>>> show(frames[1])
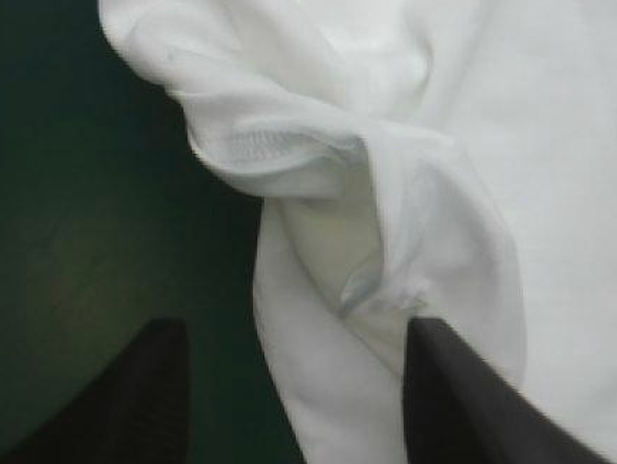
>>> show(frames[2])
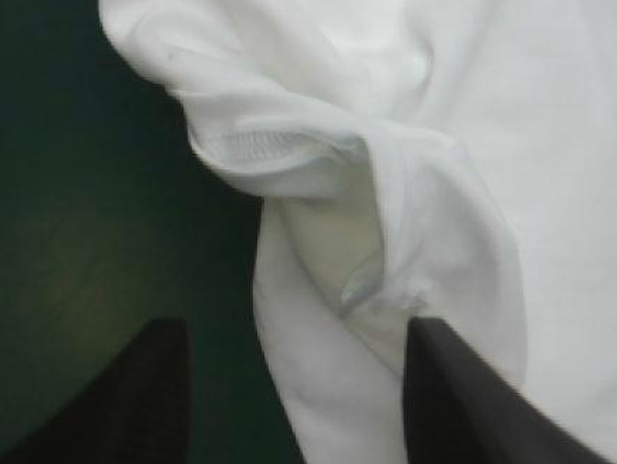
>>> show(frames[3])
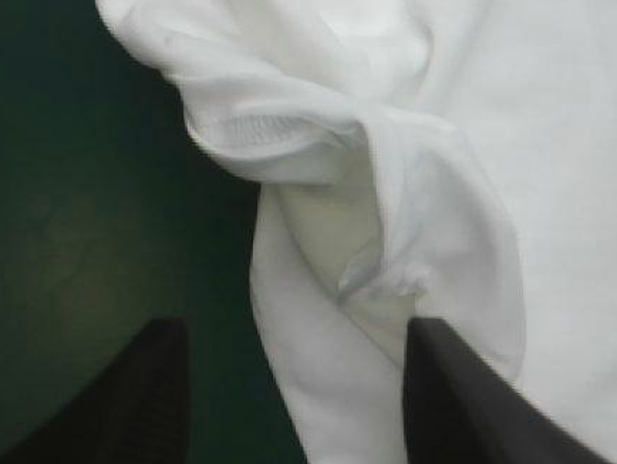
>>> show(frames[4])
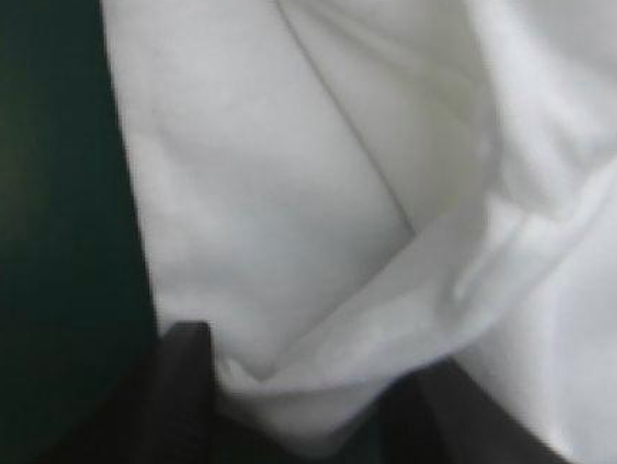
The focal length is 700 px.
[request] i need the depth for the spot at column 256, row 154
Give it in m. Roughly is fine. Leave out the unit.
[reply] 0.11
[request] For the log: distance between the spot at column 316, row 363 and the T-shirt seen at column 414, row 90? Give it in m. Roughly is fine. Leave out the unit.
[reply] 0.04
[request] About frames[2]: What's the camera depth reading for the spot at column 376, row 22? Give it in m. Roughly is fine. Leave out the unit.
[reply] 0.19
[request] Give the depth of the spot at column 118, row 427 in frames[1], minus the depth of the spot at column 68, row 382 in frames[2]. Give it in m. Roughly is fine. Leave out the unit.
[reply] -0.14
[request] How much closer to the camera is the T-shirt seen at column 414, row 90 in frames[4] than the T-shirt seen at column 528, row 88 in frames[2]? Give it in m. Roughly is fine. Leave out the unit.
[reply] 0.09
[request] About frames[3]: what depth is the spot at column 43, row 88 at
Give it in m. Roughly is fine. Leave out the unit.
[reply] 0.20
